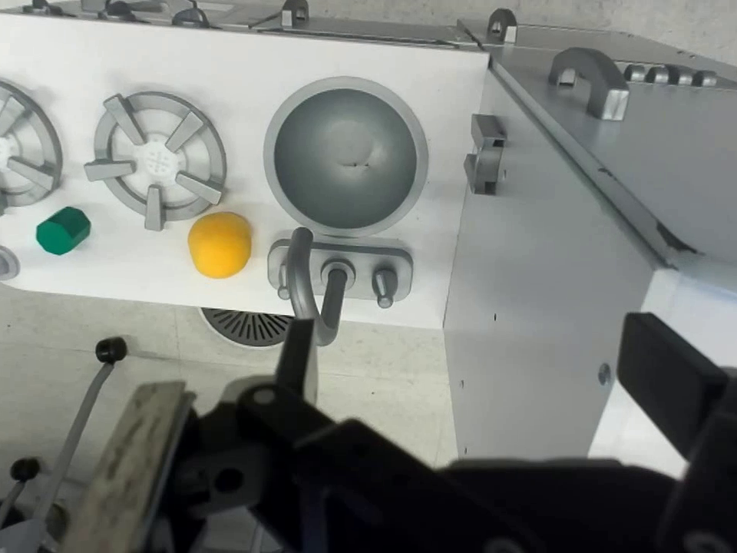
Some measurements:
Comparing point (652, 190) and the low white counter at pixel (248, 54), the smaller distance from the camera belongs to point (652, 190).
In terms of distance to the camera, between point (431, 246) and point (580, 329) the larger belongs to point (431, 246).
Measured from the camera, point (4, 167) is 23.3 inches away.
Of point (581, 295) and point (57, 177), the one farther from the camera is point (57, 177).
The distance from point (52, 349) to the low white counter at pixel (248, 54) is 43.1 inches.
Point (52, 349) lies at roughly 52.9 inches from the camera.
